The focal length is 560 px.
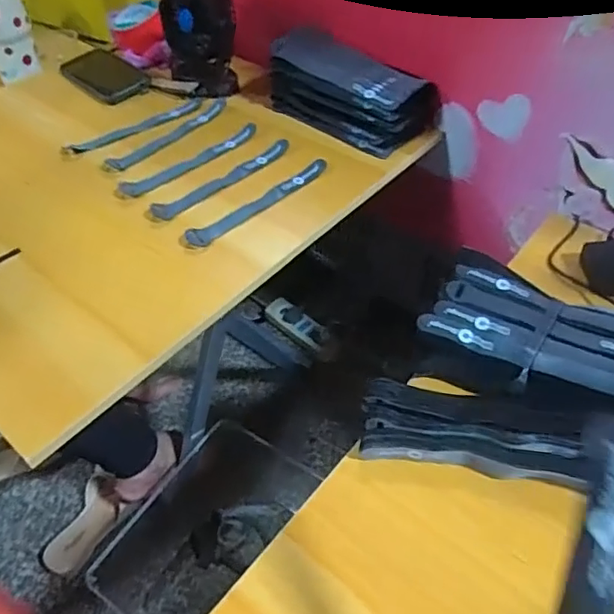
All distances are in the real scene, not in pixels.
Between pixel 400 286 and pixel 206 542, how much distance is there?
2.097 ft

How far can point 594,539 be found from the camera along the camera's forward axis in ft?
0.725

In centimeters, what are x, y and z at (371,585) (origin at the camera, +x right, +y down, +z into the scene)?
(4.5, 19.2, 38.8)

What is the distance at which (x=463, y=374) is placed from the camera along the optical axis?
47.8cm

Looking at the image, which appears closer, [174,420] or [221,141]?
[221,141]

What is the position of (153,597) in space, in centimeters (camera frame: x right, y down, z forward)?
(-23.7, 44.7, 86.3)

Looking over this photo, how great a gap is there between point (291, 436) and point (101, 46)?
0.879 m

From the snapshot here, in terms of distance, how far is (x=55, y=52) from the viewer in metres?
1.123

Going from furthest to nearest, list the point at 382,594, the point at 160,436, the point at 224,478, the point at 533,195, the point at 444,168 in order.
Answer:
the point at 224,478 > the point at 160,436 > the point at 444,168 > the point at 533,195 > the point at 382,594

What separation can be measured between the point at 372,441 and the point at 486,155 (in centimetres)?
48.5

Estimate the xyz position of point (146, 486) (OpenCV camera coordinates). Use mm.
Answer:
(-244, 273, 853)

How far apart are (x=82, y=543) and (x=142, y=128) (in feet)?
2.138

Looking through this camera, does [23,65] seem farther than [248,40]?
Yes

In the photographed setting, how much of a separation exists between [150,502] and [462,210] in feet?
2.062

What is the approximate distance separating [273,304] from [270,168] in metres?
0.590

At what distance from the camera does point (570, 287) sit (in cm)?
58.7

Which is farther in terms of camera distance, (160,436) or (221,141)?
(160,436)

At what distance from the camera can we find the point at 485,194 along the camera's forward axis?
787mm

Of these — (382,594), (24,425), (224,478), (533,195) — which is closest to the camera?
(382,594)

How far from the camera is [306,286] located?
1247 mm

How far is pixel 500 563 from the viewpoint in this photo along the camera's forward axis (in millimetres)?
391

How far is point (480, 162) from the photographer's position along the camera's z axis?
0.776 m

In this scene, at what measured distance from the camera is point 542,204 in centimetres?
73.5
